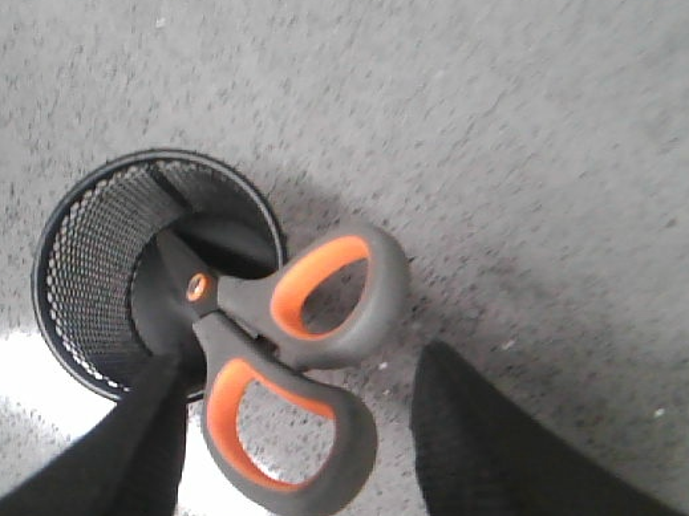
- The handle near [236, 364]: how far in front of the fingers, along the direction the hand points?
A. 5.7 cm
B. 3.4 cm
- A
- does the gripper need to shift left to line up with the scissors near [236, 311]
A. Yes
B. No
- A
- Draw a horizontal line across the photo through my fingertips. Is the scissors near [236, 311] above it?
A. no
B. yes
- B
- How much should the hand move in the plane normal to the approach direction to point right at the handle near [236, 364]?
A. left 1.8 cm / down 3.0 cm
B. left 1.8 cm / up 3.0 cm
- A
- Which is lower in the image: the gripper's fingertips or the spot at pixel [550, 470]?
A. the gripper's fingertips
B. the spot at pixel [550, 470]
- B
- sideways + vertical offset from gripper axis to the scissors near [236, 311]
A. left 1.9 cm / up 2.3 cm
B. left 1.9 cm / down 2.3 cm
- B
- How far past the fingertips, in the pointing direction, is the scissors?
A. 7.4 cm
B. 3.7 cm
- A
